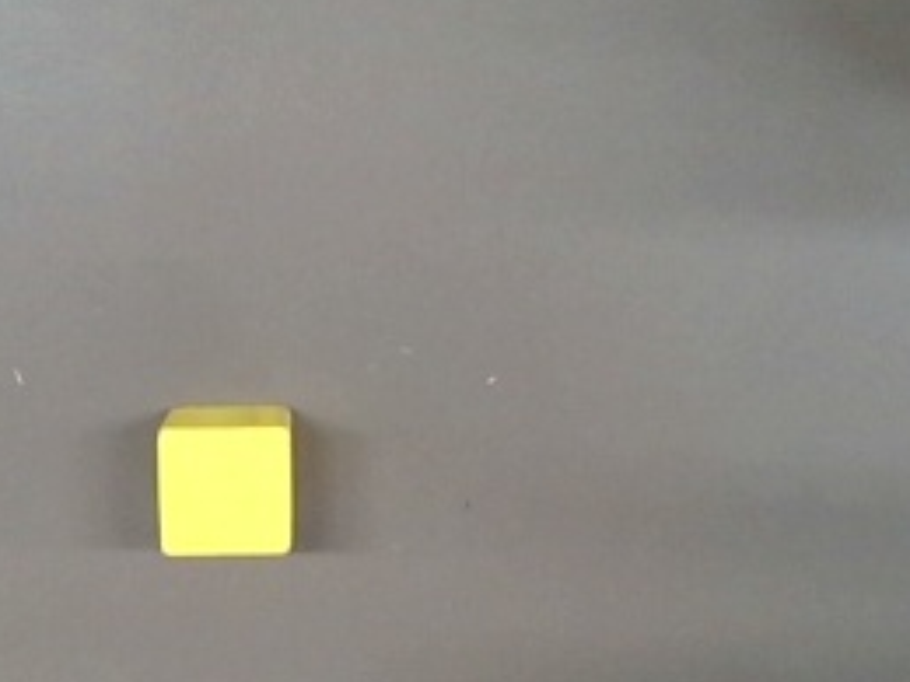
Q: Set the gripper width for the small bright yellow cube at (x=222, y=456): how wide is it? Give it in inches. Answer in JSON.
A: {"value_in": 2}
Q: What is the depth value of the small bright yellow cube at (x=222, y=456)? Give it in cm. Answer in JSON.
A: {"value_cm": 51}
